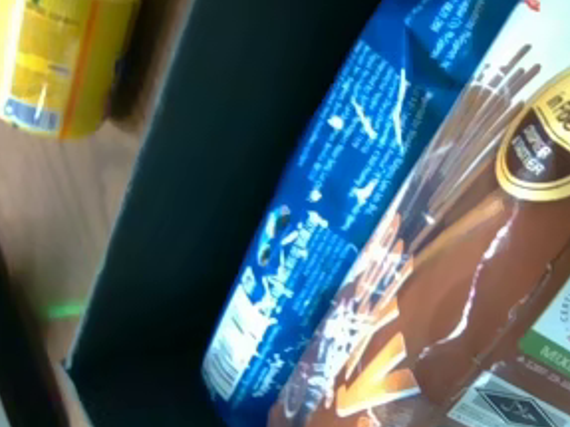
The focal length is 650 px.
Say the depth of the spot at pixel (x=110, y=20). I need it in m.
0.317

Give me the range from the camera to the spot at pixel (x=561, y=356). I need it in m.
0.090

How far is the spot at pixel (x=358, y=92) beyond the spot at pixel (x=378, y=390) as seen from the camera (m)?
0.048

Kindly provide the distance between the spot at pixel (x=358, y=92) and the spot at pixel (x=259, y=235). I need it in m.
0.055

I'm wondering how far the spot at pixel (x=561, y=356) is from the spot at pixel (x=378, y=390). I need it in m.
0.035

